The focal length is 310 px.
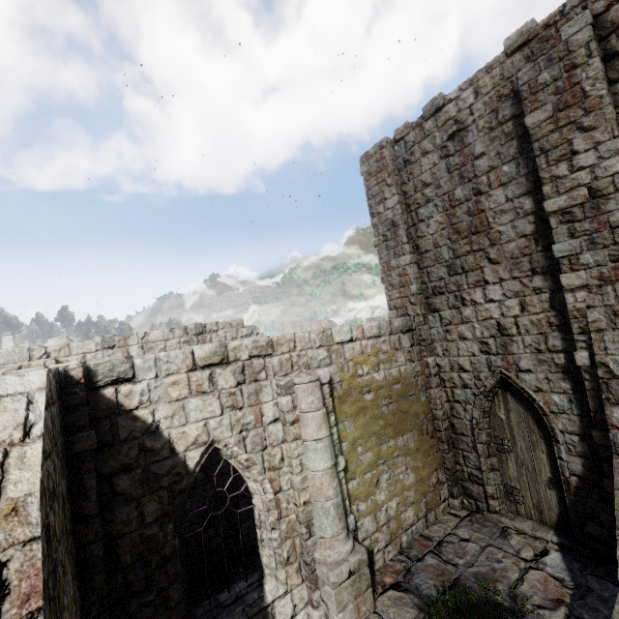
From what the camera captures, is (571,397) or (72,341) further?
(72,341)

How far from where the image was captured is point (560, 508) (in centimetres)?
768

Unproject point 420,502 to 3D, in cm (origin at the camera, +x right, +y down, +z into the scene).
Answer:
(314, 547, 877)

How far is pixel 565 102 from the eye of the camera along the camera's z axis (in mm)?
6379

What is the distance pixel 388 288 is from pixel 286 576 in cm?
826

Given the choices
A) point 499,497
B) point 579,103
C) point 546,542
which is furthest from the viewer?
point 499,497

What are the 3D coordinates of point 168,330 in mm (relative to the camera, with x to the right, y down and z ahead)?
(-4352, 643, 9570)

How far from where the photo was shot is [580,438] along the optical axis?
7.00 metres

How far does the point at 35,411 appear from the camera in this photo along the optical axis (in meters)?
3.30

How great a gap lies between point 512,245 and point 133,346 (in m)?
10.6

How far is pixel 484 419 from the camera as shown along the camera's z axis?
8.96m

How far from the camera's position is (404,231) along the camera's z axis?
9.99 m

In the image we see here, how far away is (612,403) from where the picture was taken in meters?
6.02

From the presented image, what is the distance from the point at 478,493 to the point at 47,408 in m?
10.6

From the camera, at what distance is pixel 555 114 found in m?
6.53

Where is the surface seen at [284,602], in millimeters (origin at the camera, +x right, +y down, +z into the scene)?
(-495, 5871, 6211)

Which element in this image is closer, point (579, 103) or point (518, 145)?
point (579, 103)

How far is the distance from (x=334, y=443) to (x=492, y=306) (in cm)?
551

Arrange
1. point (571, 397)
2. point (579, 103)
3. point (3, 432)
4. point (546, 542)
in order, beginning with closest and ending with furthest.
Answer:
point (3, 432), point (579, 103), point (571, 397), point (546, 542)

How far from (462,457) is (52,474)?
10003 mm

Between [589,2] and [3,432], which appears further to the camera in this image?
[589,2]

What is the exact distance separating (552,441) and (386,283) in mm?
6170

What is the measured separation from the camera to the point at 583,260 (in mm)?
6367
